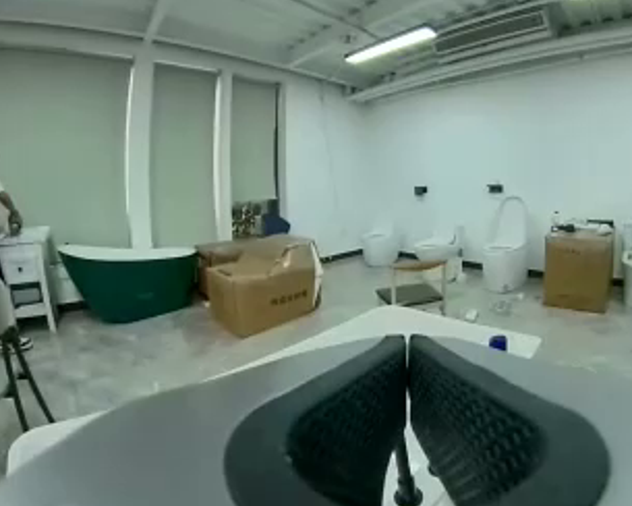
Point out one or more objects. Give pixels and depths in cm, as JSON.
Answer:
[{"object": "dark green tub", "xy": [139, 274], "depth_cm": 285.2}]

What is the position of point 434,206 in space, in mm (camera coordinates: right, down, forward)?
(1654, -627, 4179)

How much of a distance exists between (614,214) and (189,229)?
484.3 cm

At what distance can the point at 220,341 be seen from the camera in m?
2.612

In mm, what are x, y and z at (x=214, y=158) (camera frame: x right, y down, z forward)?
(-1300, -1119, 3854)

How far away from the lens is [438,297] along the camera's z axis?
1.980 meters

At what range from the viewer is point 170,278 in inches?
122.13

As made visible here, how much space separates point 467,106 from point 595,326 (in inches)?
120.63

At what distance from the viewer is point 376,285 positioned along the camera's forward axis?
3670 mm

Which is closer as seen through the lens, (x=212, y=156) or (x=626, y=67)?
(x=626, y=67)

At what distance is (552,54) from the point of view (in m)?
2.355

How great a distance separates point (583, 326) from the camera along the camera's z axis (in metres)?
1.958

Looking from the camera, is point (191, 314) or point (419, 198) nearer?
point (191, 314)

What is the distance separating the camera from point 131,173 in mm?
3321

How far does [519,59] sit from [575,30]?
0.837 m

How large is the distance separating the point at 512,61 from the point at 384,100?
7.572 feet

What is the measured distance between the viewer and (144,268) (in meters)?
2.869

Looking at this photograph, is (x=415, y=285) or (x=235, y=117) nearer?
(x=415, y=285)
